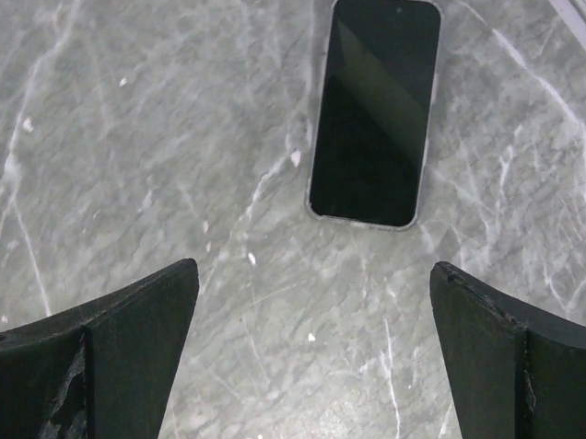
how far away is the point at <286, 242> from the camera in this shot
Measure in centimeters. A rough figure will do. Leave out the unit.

27

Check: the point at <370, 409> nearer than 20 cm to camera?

No

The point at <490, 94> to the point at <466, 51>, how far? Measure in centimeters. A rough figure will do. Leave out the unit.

3

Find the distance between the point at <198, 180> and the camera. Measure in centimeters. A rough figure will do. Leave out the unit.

28

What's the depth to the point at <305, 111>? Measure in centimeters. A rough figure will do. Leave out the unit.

27

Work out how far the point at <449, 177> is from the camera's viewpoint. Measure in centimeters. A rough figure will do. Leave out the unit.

26

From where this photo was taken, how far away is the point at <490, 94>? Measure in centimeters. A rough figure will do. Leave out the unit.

25

